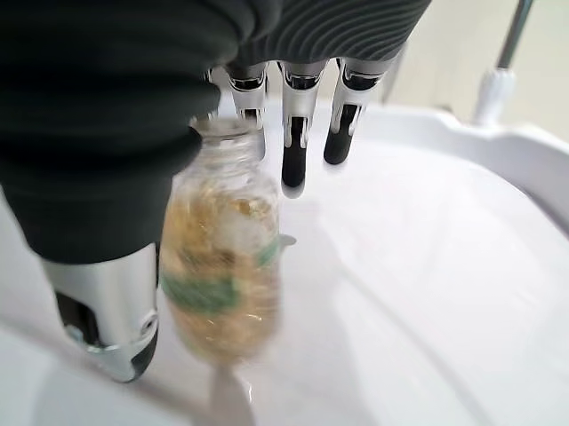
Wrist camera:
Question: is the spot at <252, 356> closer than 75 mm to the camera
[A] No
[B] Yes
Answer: A

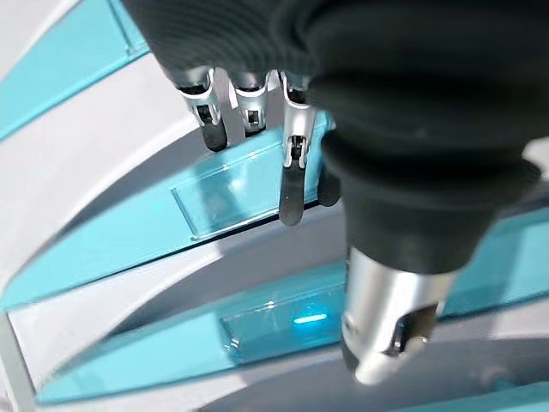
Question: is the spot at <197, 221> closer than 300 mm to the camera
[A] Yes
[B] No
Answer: A

